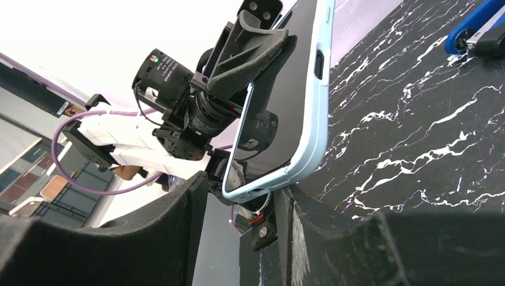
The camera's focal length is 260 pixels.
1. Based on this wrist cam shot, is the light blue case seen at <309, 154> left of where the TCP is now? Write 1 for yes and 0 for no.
0
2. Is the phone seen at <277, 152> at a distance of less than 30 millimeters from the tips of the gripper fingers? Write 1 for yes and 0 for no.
0
